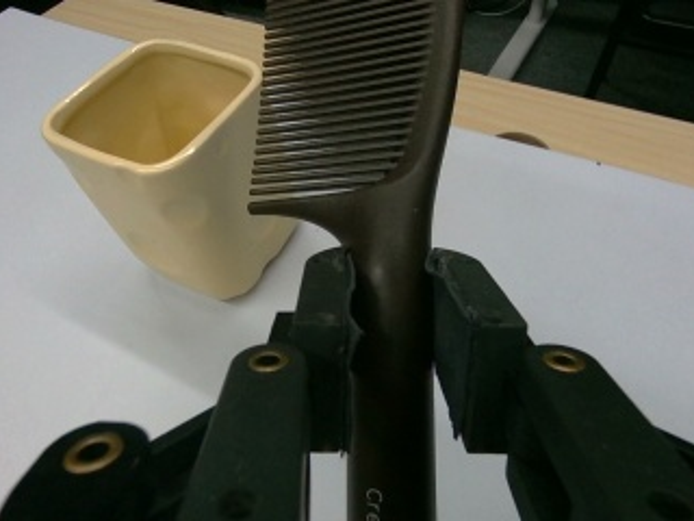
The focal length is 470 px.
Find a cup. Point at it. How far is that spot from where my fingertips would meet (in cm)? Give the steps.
Where the fingertips would meet: pixel (387, 295), depth ≈ 11.2 cm
Cup: pixel (148, 133), depth ≈ 26.1 cm
Forward = object depth - fingertip depth = 26.1 - 11.2 = 14.9 cm
Right of the fingertips ≈ -12.1 cm
Down from the fingertips ≈ -7.9 cm
Distance = √(forward² + right² + down²) = √(14.9² + (-12.1)² + (-7.9)²) = 20.8 cm
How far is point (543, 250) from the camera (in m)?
0.276
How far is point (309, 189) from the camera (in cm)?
10.1
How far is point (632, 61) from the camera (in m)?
1.383
